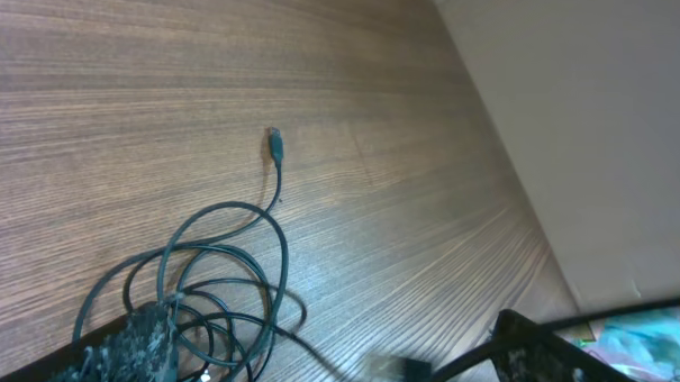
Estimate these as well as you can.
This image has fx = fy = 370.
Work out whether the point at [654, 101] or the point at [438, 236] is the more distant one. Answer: the point at [654, 101]
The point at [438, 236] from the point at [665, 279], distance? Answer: 19.2 in
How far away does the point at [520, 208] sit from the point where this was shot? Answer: 30.0 in
